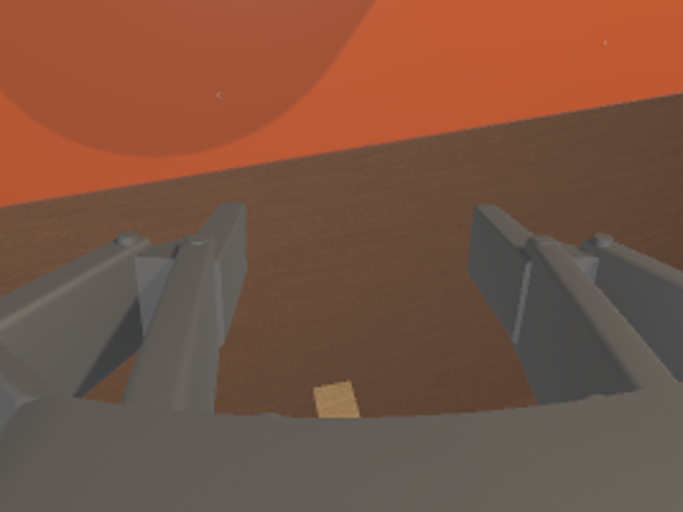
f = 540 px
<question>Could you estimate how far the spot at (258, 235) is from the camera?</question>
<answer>Around 138.0 centimeters.</answer>
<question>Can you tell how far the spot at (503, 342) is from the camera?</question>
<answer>Around 188.7 centimeters.</answer>
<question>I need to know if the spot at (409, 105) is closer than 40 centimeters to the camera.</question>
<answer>Yes.</answer>
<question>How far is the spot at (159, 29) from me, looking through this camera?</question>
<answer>Around 19.3 centimeters.</answer>
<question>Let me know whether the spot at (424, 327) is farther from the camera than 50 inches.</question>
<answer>Yes.</answer>
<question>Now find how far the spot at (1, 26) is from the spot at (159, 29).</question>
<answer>Around 7.0 centimeters.</answer>
